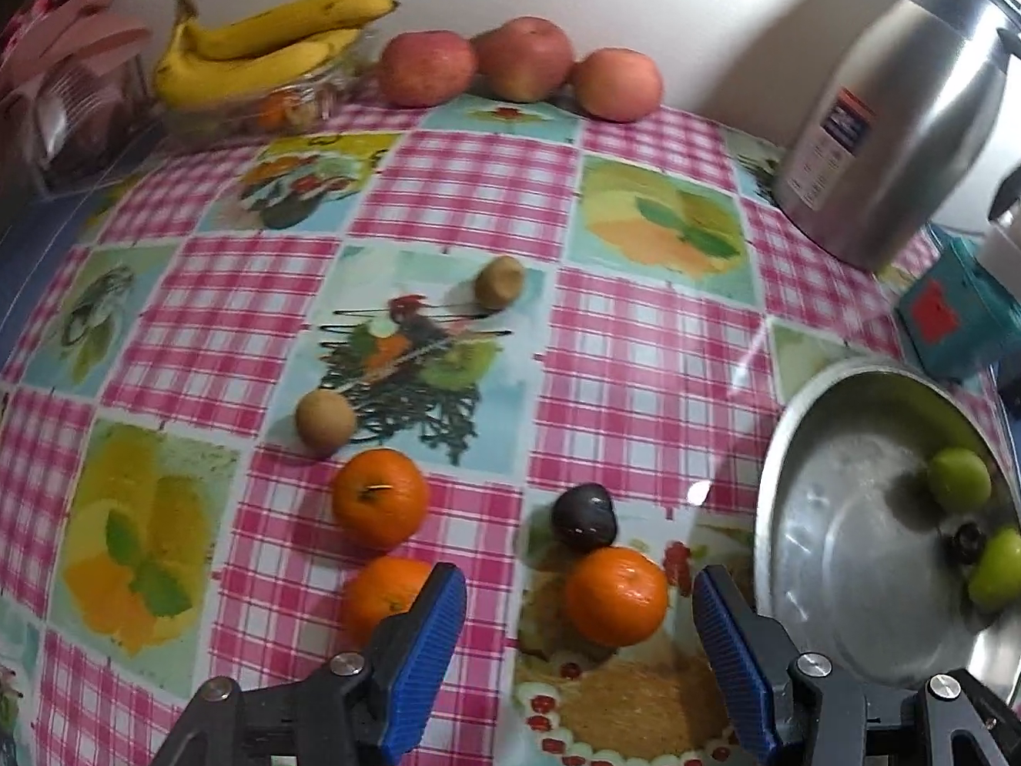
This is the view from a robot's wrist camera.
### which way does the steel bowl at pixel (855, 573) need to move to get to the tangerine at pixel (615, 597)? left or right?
left

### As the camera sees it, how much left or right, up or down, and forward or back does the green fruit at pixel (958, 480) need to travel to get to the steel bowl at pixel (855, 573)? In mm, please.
80 left, 45 down and 4 back

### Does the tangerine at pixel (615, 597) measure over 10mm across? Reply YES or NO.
YES

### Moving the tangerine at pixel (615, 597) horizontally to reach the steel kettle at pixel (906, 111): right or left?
right

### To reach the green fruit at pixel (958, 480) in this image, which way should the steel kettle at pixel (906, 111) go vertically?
down

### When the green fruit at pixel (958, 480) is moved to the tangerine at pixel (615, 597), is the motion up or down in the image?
down

